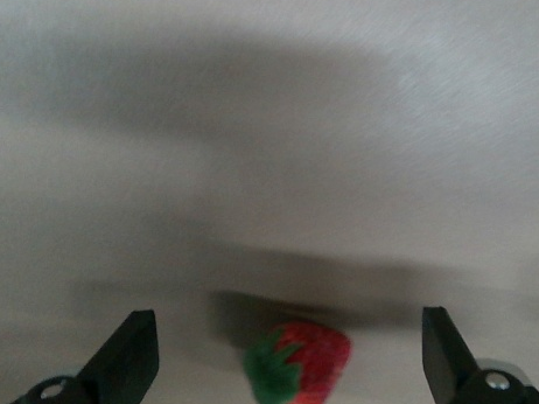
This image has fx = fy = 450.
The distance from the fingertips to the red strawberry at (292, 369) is 2 cm.
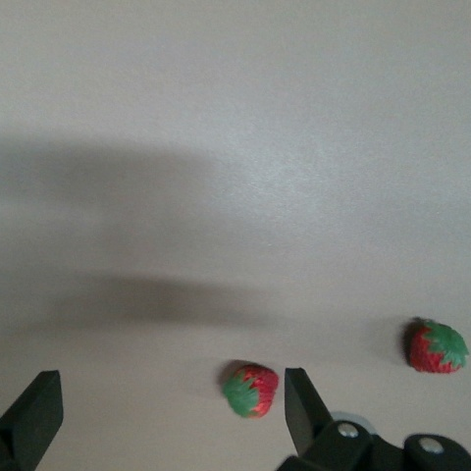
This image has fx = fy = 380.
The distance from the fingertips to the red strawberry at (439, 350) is 18 cm.
